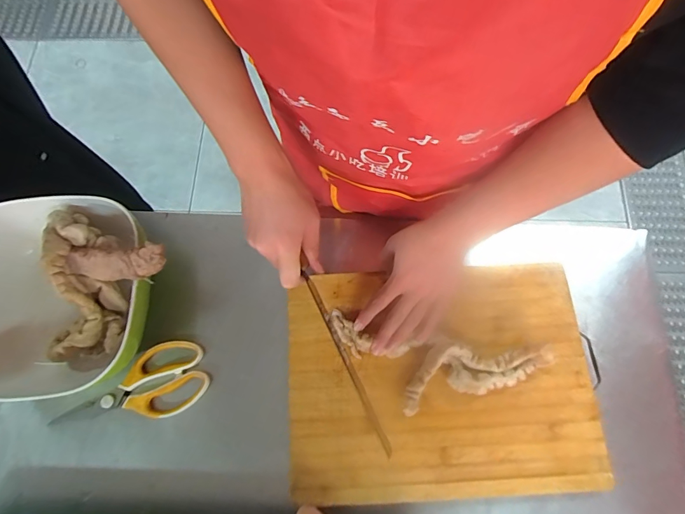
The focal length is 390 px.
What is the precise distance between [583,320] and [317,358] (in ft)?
1.197

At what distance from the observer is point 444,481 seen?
45.8cm

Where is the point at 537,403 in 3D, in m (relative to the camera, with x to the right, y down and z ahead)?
(0.240, 0.181, 0.477)

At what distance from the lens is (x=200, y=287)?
1.886 ft

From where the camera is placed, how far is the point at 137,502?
494 millimetres

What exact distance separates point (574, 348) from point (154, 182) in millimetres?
1499

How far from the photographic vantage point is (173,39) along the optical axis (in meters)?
0.339

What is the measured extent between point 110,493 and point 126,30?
6.486 feet

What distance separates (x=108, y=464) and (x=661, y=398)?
2.346ft

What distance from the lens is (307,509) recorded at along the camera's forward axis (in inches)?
16.80

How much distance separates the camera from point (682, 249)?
4.527 feet

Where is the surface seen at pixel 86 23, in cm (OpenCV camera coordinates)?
(-117.1, -106.8, 180.9)

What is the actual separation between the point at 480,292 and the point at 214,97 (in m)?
0.401

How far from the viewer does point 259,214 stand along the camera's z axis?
1.320 ft

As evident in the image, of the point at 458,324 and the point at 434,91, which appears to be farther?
the point at 458,324

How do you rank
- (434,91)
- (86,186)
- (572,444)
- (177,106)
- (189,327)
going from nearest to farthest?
(434,91)
(572,444)
(189,327)
(86,186)
(177,106)

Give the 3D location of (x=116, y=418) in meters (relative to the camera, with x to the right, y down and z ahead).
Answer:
(-0.302, 0.216, 0.526)

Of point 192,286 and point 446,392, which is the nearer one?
point 446,392

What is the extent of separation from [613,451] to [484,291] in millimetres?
238

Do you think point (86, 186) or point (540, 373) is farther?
point (86, 186)

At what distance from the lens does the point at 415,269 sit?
1.491 ft

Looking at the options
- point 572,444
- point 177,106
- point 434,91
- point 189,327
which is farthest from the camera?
point 177,106

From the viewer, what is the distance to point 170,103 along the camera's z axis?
161.7 centimetres
